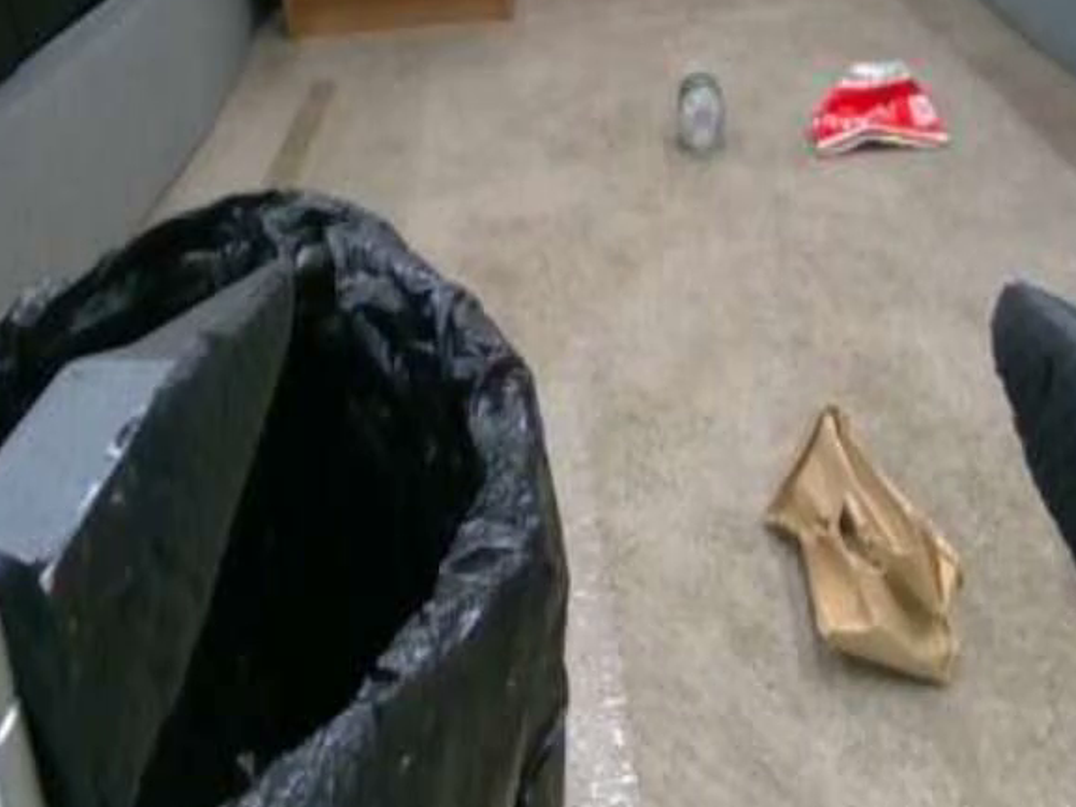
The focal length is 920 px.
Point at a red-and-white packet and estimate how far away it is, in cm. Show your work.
Location: (875, 103)
Edge pixels: (813, 112), (932, 103)
Size in the image = √((932 − 813)² + (112 − 103)²) = 119 px
True size ≈ 15.4 cm
Depth = focal length × true size / size in the image = 920 × 15.4 / 119 = 119.1 cm
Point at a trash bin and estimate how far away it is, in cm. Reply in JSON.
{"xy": [359, 738], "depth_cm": 20.2}
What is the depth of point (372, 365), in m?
0.380
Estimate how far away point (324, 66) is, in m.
1.507
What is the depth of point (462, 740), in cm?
23.1
